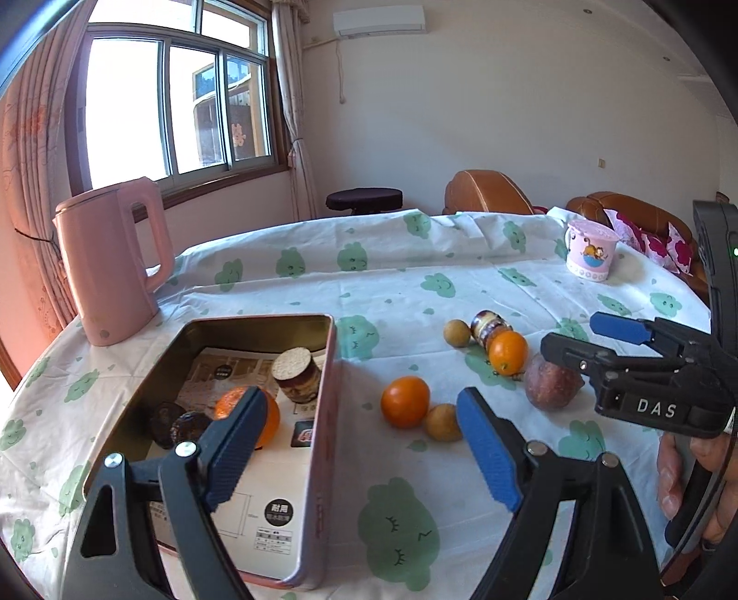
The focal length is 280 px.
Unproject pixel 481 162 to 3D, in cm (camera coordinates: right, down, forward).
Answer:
(105.6, -134.8, 204.8)

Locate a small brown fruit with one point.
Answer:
(442, 423)

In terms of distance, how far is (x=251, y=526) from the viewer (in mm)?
125

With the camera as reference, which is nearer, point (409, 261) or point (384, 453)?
point (384, 453)

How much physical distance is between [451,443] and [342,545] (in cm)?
9.8

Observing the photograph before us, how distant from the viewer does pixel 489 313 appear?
0.25m

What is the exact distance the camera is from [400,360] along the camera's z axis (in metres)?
0.25

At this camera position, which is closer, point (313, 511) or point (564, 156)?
point (313, 511)

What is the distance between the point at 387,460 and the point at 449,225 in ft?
1.26

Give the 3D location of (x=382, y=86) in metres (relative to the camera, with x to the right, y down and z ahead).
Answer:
(0.187, -1.988, 1.838)

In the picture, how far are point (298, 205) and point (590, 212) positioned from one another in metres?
2.53

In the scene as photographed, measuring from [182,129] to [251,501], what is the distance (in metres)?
1.76

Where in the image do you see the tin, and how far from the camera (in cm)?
(322,415), 15.2 cm

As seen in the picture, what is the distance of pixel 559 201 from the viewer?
202.9cm

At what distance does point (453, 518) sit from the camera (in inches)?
4.93

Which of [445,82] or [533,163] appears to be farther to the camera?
[533,163]

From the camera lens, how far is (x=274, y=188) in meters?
1.95

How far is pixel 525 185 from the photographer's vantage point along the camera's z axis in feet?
6.72

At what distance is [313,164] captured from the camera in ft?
7.59

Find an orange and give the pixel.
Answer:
(272, 417)
